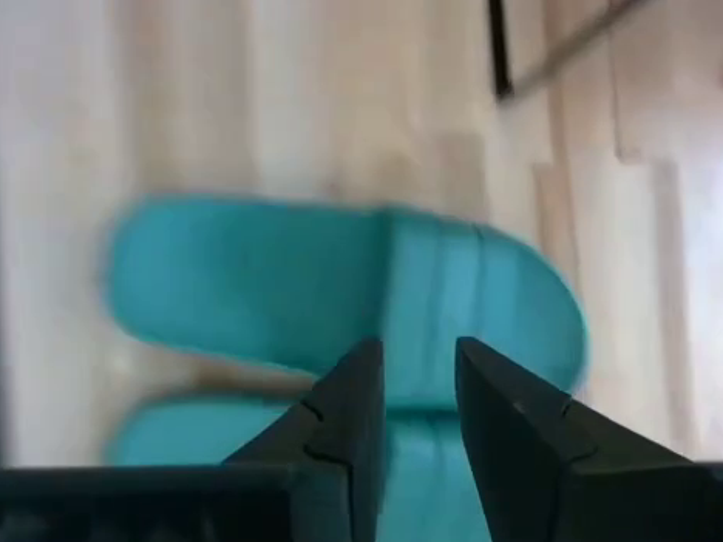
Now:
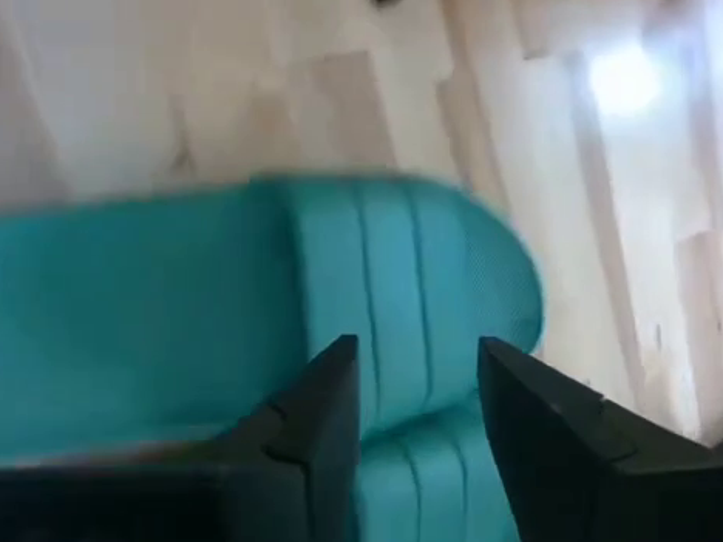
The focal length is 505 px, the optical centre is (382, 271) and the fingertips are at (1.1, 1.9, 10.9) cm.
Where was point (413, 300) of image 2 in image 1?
[467, 319]
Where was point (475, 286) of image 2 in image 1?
[522, 323]
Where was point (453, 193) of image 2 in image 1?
[522, 248]
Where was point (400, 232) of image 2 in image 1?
[467, 266]
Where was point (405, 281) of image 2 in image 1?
[463, 303]
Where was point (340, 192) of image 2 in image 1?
[430, 227]
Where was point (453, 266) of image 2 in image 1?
[506, 302]
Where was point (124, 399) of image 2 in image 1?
[249, 334]
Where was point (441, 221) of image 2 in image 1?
[502, 266]
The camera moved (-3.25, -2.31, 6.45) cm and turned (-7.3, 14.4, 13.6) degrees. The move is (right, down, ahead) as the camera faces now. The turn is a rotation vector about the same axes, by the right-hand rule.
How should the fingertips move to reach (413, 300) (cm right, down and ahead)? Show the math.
Same point in image 1: (467, 319)
Lens distortion: small
Without the rotation = (467, 319) rotated by (7.3, -14.4, -13.6) degrees = (341, 249)
Parallax in x = 341 − 413 = -72 px
Pixels from centre = 341 − 382 = -41 px
Depth = (focal length × move right − pixels from centre × move ahead) ÷ parallax = (505 × (-3.25) − (-41) × 6.45) ÷ (-72) = (-1641.25 − (-264.45)) ÷ (-72) = -1376.8 ÷ (-72) = 19.1 cm
Right of the camera = (x − centre x) × depth ÷ focal length = (413 − 382) × 19.1 ÷ 505 = 1.2 cm
Down from the camera = (y − centre y) × depth ÷ focal length = (300 − 271) × 19.1 ÷ 505 = 1.1 cm
From the fingertips = (right, down, depth) − fingertips = (1.2, 1.1, 19.1) − (1.1, 1.9, 10.9) = (0.1, -0.8, 8.2) cm
Would the fingertips close on that exact spot? no
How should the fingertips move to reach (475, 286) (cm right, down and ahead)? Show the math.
Same point in image 1: (522, 323)
Lens distortion: small
Without the rotation = (522, 323) rotated by (7.3, -14.4, -13.6) degrees = (393, 240)
Parallax in x = 393 − 475 = -82 px
Pixels from centre = 393 − 382 = 11 px
Depth = (focal length × move right − pixels from centre × move ahead) ÷ parallax = (505 × (-3.25) − 11 × 6.45) ÷ (-82) = (-1641.25 − 70.95) ÷ (-82) = -1712.2 ÷ (-82) = 20.9 cm
Right of the camera = (x − centre x) × depth ÷ focal length = (475 − 382) × 20.9 ÷ 505 = 3.8 cm
Down from the camera = (y − centre y) × depth ÷ focal length = (286 − 271) × 20.9 ÷ 505 = 0.6 cm
From the fingertips = (right, down, depth) − fingertips = (3.8, 0.6, 20.9) − (1.1, 1.9, 10.9) = (2.7, -1.3, 10.0) cm
Would the fingertips close on that exact spot? no
